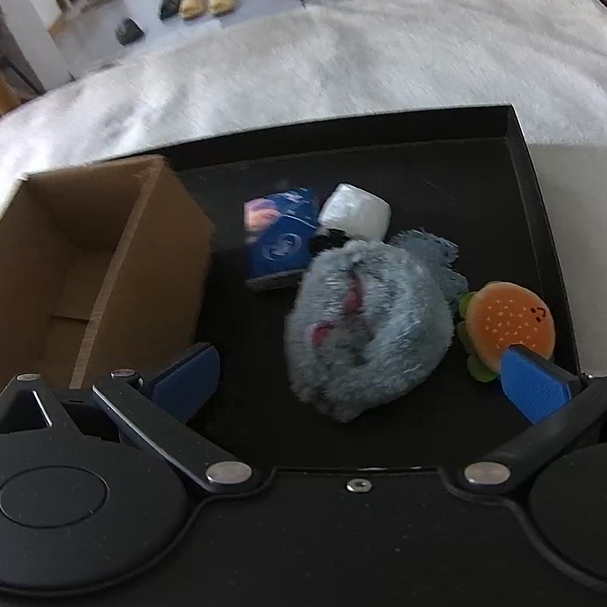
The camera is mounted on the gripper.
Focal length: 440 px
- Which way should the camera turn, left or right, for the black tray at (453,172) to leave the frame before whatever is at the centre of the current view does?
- Left
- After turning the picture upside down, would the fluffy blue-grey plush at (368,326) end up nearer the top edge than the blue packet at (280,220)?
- Yes
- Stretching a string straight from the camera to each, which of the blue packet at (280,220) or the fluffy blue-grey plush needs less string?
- The fluffy blue-grey plush
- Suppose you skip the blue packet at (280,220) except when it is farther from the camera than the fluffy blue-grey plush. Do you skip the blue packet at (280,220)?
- No
